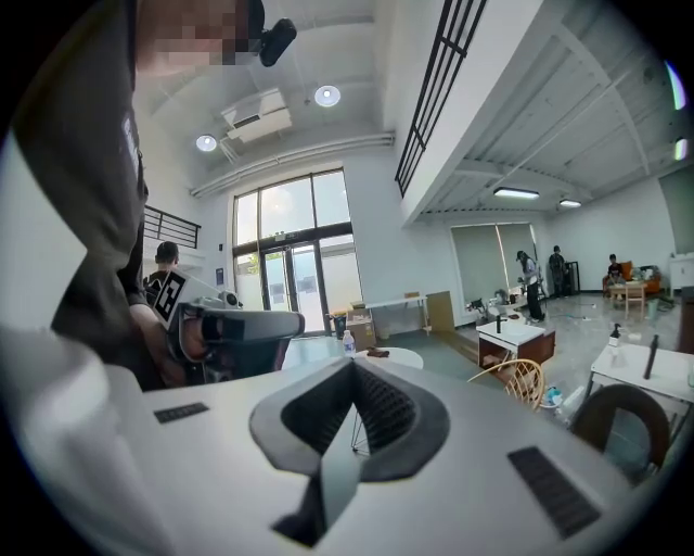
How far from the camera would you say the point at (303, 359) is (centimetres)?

Maybe 252.1 cm.

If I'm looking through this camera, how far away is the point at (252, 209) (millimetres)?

4048 mm or so.

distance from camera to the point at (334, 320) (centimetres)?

Somewhere near 337.1 cm.

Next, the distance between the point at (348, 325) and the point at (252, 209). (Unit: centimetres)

It's about 407.3 cm.

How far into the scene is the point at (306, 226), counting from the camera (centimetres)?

Roughly 387.7 cm from the viewpoint.

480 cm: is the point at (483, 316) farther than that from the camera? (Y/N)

N

